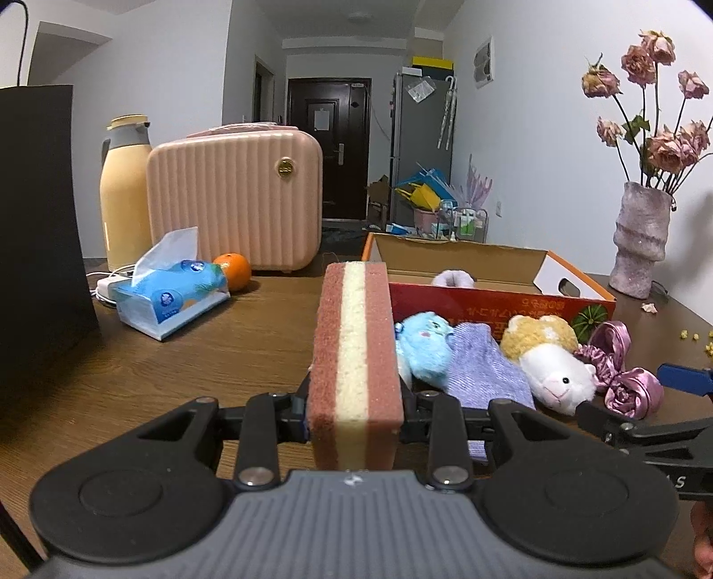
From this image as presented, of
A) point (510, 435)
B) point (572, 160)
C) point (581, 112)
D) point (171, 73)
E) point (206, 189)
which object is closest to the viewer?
point (510, 435)

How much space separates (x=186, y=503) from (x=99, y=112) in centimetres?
372.2

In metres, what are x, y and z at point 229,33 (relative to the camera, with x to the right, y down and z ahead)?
(-1.060, -2.244, 2.008)

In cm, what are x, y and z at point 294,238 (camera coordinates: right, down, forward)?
(-9.6, -9.5, 52.1)

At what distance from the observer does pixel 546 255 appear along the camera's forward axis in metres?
0.533

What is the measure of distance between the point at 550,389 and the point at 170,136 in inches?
121.68

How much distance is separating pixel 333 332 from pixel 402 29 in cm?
455.9

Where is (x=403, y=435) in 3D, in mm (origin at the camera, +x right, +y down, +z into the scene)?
(16, 45, 101)

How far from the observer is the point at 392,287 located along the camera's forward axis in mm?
348

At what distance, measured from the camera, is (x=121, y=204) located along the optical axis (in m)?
0.497

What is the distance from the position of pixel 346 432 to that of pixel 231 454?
0.516 ft

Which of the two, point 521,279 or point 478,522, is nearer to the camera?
point 478,522

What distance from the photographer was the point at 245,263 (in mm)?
487

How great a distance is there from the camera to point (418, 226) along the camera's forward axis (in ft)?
9.304

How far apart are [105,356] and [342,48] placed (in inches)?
194.86

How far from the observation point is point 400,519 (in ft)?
0.157

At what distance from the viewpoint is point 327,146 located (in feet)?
14.598

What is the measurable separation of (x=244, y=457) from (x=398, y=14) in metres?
4.197

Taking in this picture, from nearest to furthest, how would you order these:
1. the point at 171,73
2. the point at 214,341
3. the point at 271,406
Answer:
the point at 271,406, the point at 214,341, the point at 171,73

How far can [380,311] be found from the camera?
13.9 centimetres

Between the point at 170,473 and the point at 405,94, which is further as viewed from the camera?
the point at 405,94

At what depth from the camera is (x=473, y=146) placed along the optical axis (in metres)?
2.256

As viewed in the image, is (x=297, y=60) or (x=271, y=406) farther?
(x=297, y=60)
